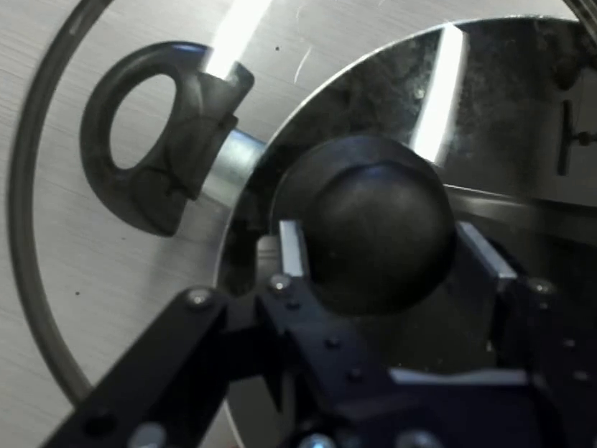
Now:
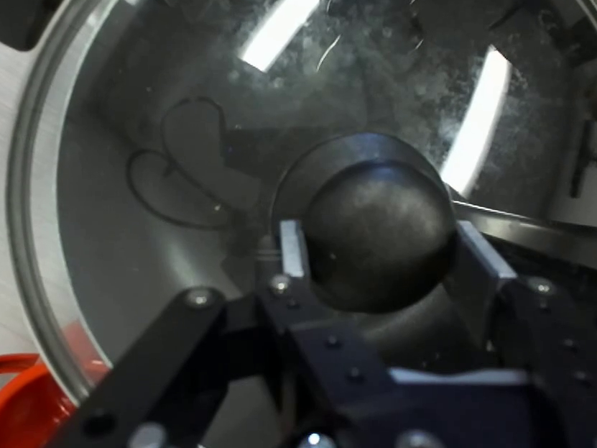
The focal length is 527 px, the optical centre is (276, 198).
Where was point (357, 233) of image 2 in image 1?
moved
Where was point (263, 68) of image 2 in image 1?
hidden
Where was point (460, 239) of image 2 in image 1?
on the gripper
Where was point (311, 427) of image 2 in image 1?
on the gripper
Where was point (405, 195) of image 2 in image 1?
moved
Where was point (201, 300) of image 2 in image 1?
on the gripper
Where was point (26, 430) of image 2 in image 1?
out of view
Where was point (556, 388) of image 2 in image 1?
on the gripper
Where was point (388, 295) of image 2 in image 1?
moved
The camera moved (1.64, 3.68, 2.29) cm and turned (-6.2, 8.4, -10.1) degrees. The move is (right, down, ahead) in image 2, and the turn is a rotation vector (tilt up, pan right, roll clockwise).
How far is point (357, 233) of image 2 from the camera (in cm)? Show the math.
In image 1: it moved, so can't triangulate
Depth by eye ~ 15.8 cm
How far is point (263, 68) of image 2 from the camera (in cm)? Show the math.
In image 1: hidden, so can't triangulate
Depth by eye ~ 20.5 cm
